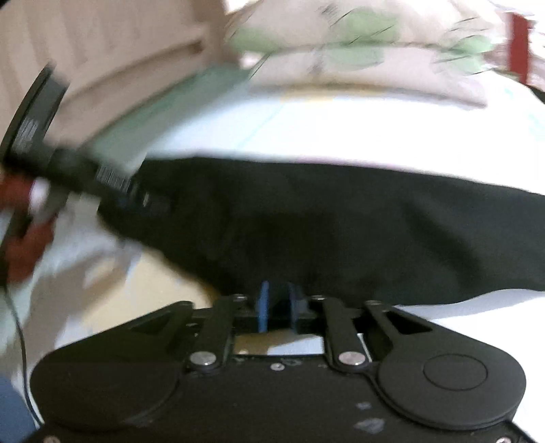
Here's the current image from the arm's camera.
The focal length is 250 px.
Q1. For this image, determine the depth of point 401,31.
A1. 13.7 inches

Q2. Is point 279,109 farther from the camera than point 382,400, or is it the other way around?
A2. point 279,109

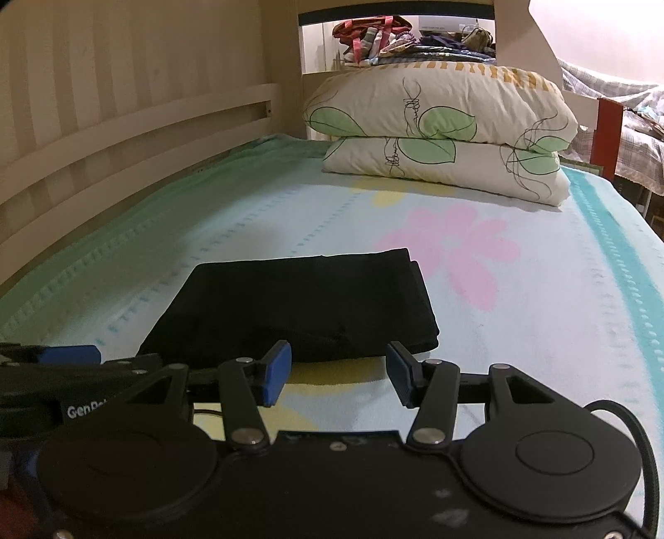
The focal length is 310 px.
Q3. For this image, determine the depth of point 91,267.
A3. 17.6 inches

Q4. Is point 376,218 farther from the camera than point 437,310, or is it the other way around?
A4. point 376,218

